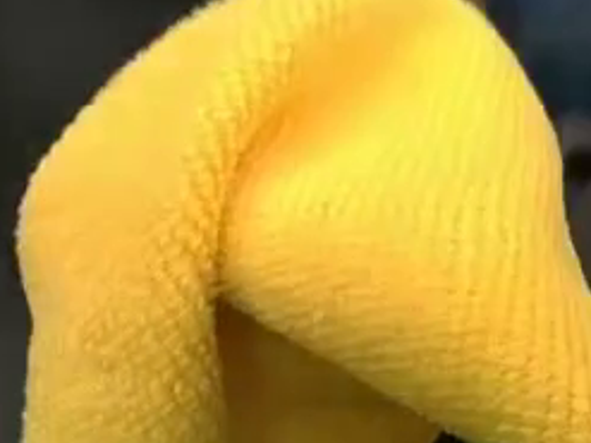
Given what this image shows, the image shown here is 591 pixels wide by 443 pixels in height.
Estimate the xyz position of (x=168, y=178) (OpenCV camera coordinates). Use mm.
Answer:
(-13, -5, 89)

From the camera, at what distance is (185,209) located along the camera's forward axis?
88 mm

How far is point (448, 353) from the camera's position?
7.3cm

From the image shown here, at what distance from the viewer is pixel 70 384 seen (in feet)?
0.299

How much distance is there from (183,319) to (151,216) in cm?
1.2

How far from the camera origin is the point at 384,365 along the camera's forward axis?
0.252ft

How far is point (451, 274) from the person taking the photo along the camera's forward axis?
76mm

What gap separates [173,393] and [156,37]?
360 mm

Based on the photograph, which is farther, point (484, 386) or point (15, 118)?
point (15, 118)

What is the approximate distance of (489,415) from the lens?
7.1cm

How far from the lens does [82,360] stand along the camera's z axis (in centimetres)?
9.0

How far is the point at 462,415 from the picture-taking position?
0.072 metres

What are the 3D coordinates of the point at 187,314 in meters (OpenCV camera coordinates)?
(-0.011, 0.010, 0.088)

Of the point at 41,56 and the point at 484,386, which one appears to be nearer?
the point at 484,386

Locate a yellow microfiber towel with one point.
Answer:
(328, 247)

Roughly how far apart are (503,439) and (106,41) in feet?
1.259
